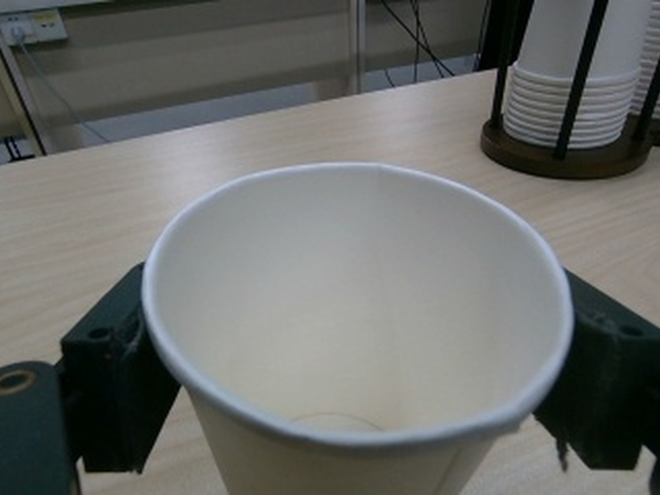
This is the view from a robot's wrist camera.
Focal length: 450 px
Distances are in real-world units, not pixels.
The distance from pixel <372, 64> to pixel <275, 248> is 1.8 m.
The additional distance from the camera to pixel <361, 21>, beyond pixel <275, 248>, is 1.5 m.
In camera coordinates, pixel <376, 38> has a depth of 1.7 m.
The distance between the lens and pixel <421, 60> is 1.8 m.
